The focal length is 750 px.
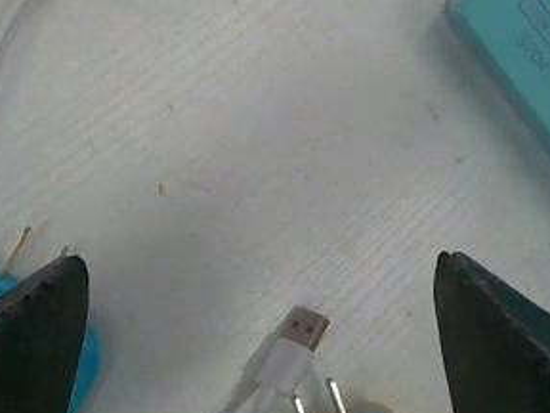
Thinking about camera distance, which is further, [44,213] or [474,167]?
[474,167]

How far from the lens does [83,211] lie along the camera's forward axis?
9.34 inches

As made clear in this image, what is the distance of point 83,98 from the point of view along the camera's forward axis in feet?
0.781

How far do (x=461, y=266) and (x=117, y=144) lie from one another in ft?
0.456

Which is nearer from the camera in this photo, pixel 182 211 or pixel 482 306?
pixel 482 306

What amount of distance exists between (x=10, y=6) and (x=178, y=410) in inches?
5.42

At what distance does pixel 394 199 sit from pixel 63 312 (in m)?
0.150

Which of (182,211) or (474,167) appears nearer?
(182,211)

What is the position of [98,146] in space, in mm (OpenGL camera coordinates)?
(-56, 19, -239)

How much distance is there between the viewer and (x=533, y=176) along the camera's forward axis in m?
0.272

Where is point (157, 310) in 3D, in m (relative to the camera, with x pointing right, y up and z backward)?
(-0.037, -0.033, -0.241)

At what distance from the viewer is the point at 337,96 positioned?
10.10 inches

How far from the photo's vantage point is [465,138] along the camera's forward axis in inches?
10.50

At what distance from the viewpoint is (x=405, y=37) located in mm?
263

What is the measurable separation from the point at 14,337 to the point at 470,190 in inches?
7.52

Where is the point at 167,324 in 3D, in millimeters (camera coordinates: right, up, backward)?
(-34, -37, -242)

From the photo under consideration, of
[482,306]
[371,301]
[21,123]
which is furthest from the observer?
[371,301]

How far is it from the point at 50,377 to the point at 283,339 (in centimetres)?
12.6

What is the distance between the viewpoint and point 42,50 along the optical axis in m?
0.236

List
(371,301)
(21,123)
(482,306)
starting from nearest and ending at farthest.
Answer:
(482,306) → (21,123) → (371,301)

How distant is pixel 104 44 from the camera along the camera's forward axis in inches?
9.44

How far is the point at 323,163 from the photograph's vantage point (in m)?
0.255

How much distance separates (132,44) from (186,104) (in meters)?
0.026
